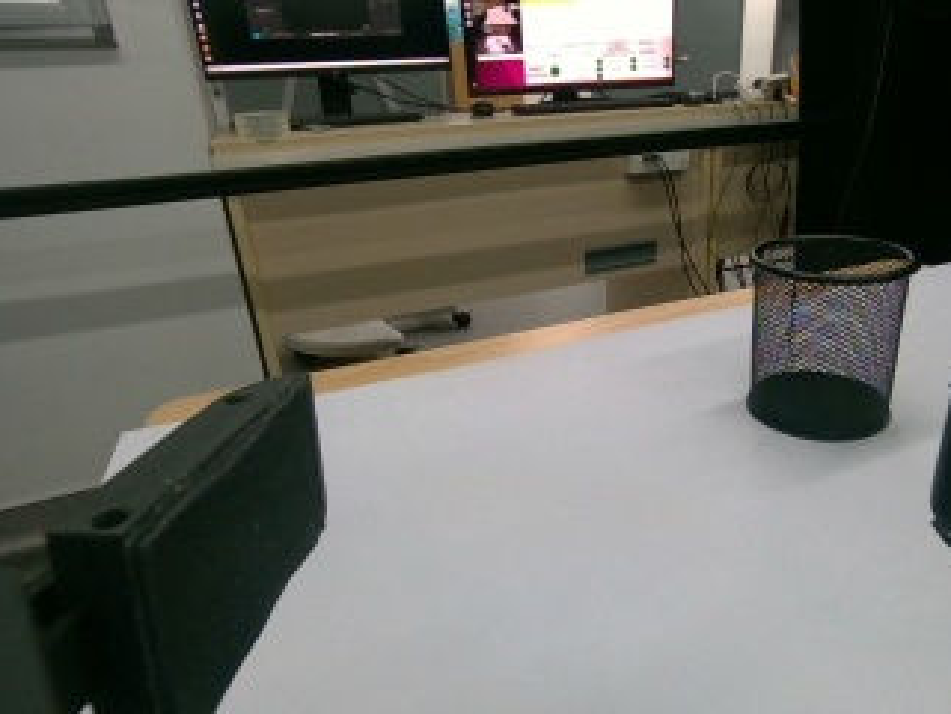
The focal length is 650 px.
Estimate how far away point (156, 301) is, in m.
1.27
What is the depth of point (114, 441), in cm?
133.8
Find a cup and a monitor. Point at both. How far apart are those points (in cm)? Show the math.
Cup: at (830, 278), depth ≈ 32.2 cm
Monitor: at (563, 49), depth ≈ 175.0 cm
Gap in the image plane ≈ 80.5 cm
Depth gap = 175.0 - 32.2 = 142.8 cm
Straight-line distance = sqrt(gap in the image plane^2 + depth gap^2) = sqrt(80.5^2 + 142.8^2) = 163.9 cm
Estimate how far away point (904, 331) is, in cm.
51.0
